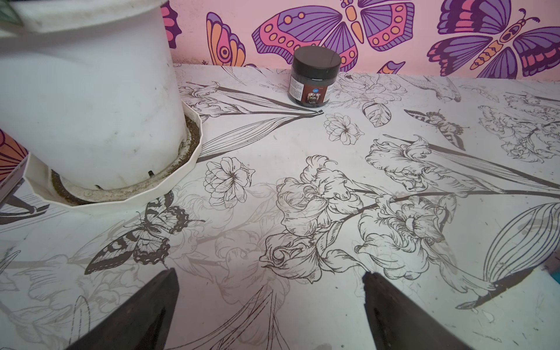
Q: Looking at the picture, what's the actual width of the black jar? Report lengths in cm. Reply in plain English.
A: 6.2 cm, roughly.
Q: Camera-to-black jar range? Report lengths in cm. Reply in plain English.
A: About 26.4 cm.
